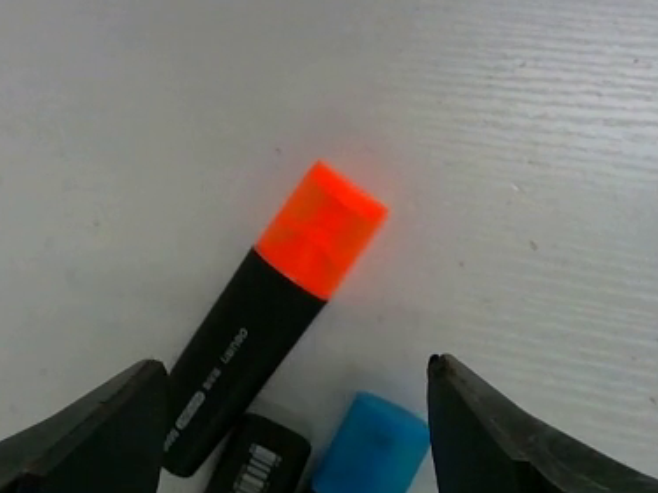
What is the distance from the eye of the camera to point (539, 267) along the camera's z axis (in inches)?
8.03

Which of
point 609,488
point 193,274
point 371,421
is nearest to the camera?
point 609,488

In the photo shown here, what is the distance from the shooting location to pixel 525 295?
205 mm

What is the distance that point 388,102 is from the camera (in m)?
0.21

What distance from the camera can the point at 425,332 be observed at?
209 millimetres

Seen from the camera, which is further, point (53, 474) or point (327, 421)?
point (327, 421)

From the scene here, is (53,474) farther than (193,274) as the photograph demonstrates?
No

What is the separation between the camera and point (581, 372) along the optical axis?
0.20 m

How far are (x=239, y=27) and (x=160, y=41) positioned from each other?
26mm

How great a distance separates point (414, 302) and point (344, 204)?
38 millimetres

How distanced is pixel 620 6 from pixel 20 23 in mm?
185

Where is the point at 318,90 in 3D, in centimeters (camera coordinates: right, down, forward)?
(-0.3, -4.7, 21.2)

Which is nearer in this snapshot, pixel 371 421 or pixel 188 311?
pixel 371 421

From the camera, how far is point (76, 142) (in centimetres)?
22.4

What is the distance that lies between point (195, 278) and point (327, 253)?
0.05 metres

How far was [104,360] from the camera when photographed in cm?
22.4

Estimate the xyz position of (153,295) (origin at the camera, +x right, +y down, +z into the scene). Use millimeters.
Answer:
(-56, 16, 221)

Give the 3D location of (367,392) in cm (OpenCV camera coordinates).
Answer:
(1.2, 4.5, 21.2)

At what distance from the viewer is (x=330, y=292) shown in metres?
0.20

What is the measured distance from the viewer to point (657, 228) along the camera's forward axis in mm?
199

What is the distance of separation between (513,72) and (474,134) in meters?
0.02

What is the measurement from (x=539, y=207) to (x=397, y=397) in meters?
0.07

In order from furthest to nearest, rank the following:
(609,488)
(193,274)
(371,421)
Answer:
(193,274), (371,421), (609,488)
